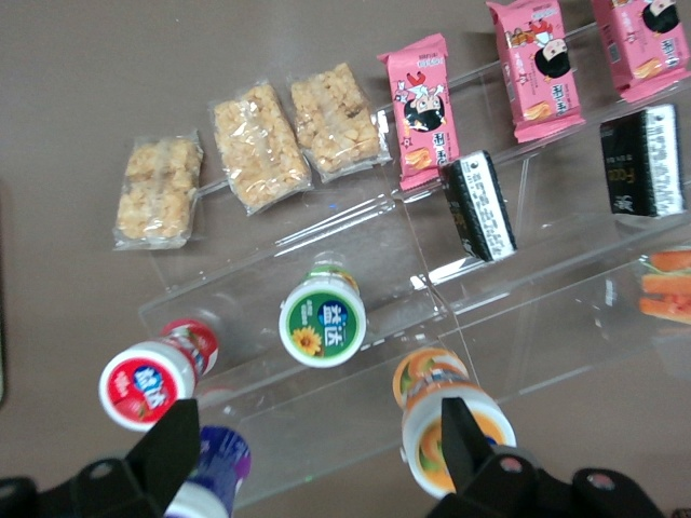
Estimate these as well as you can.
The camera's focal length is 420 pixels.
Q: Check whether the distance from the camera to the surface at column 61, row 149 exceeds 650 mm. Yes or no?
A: No
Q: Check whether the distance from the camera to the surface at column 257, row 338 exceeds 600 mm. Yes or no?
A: No
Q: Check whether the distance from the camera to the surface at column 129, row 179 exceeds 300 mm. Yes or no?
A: Yes
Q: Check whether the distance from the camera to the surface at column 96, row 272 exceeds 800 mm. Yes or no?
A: No
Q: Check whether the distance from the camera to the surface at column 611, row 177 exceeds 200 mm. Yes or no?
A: Yes
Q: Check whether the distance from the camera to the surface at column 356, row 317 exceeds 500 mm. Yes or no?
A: No
